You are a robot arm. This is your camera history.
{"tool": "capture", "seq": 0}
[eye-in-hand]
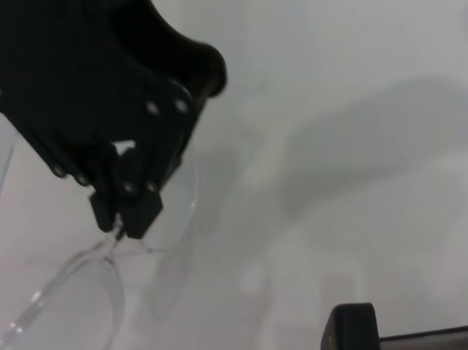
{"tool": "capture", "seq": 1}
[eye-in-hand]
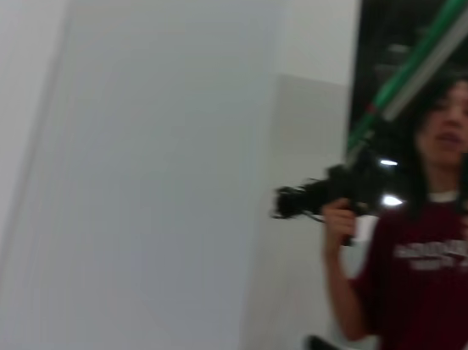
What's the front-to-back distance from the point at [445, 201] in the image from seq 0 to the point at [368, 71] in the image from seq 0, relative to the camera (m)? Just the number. 0.068
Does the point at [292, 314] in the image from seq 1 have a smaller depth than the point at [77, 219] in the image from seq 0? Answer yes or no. No
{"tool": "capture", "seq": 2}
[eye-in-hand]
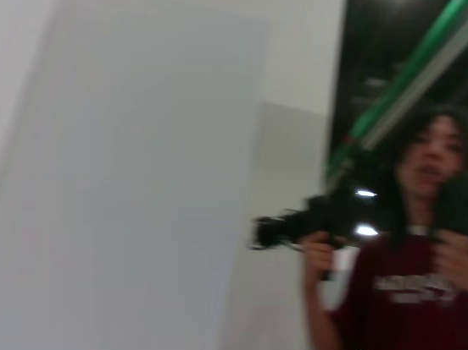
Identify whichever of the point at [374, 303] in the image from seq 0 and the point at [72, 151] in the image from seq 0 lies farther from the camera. point at [374, 303] in the image from seq 0
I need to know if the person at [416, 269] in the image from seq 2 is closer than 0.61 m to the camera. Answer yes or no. No
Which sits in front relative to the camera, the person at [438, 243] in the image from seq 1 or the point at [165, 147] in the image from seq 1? point at [165, 147] in the image from seq 1
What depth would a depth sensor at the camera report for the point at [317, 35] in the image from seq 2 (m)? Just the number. 2.341
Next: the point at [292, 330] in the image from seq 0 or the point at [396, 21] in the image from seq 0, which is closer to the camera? point at [292, 330] in the image from seq 0
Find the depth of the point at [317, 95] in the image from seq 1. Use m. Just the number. 2.150
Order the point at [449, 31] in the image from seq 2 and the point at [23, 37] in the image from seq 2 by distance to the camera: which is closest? point at [23, 37] in the image from seq 2
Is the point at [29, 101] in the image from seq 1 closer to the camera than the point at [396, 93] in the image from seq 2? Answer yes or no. Yes
